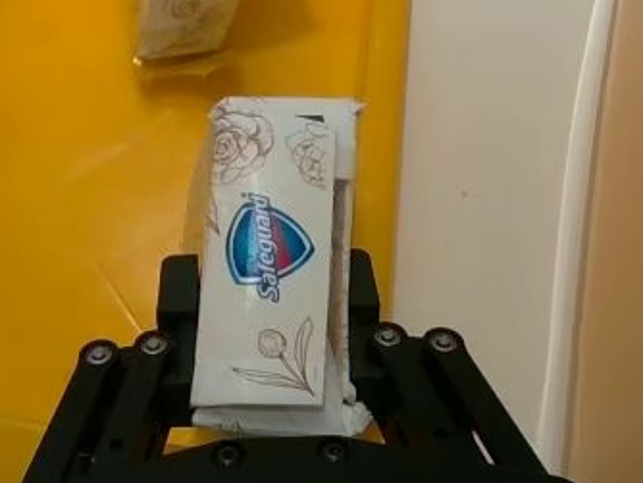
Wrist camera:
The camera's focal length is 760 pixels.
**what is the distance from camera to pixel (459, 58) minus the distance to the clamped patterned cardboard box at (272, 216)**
Approximately 14.7 centimeters.

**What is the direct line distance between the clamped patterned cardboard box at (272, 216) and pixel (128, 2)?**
Best guess: 18.9 centimeters.

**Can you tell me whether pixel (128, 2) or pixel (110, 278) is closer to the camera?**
Pixel (110, 278).

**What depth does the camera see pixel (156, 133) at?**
About 28.1 centimeters from the camera.

